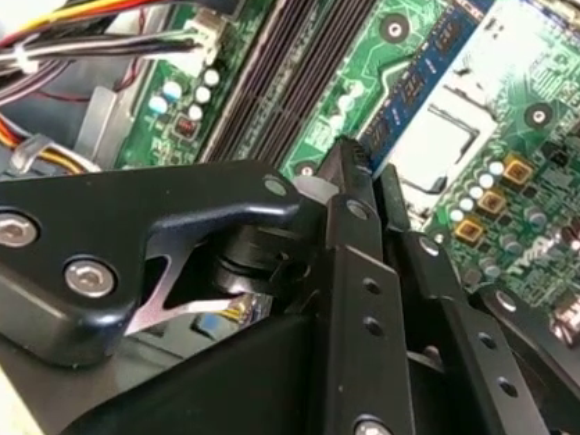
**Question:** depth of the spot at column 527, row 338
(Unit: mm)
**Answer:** Somewhere near 112 mm.

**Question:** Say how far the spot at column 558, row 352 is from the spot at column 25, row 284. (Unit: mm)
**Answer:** Just about 100 mm.

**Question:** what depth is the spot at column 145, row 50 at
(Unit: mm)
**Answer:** Somewhere near 191 mm.

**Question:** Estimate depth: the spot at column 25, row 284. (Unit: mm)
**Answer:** Roughly 70 mm from the viewpoint.

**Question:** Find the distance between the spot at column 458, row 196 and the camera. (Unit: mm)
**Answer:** About 258 mm.

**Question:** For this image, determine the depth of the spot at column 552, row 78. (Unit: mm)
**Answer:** Roughly 226 mm from the viewpoint.

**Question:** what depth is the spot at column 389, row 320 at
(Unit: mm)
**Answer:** The spot at column 389, row 320 sits about 89 mm away.

